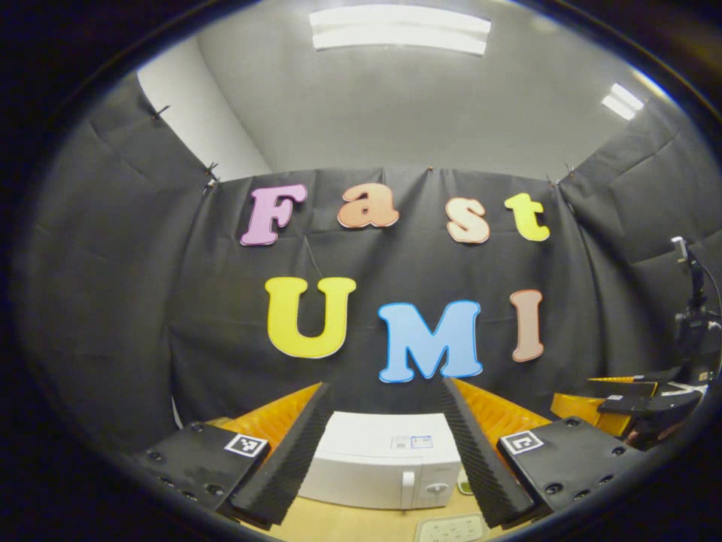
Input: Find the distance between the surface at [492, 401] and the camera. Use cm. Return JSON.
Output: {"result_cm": 9.9}
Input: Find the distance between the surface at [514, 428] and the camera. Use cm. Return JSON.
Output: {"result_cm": 6.9}
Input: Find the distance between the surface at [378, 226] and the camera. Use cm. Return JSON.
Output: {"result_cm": 98.6}
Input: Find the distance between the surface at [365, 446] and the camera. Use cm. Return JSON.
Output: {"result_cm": 40.4}
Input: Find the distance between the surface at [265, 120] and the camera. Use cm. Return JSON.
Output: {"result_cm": 214.3}
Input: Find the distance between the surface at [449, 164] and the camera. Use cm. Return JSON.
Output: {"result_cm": 252.4}
